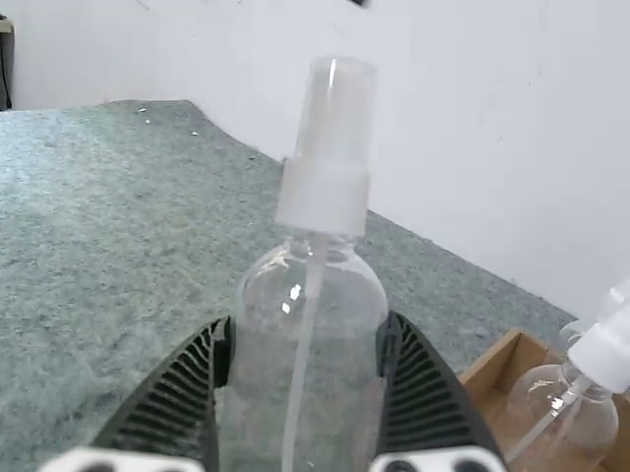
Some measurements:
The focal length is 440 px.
### I'd like to know the distance between the surface at [76, 28] and the surface at [368, 305]. Give it in mm. A rough figure will do.
975

### distance camera the bottle at [306, 296]
Give it in mm. A rough figure will do.
110

### At what distance from the camera does the surface at [467, 419] appear? Give it in mm. A rough figure will do.
85

### What's farther from the viewpoint: the surface at [368, 305] or the surface at [76, 28]?
surface at [76, 28]

### I want to know how far the surface at [41, 124] is from the bottle at [306, 296]. Give it in mm. A rough figure will do.
572

### Does the surface at [21, 113] fall at a range of less than 300 mm from the camera?
no

### is the surface at [41, 124] more distant from the lens than the surface at [212, 221]
yes

### What's the depth to the surface at [595, 170]? Give it in mm. A rough figure will do.
387

